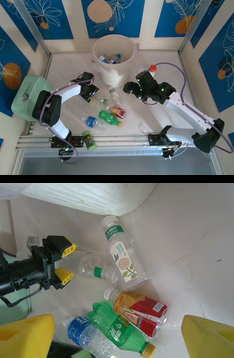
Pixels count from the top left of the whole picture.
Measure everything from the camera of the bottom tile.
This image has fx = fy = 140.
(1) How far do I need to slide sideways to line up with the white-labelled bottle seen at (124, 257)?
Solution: 0.5 inches to the right
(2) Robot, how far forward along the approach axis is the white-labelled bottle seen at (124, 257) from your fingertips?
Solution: 6.9 inches
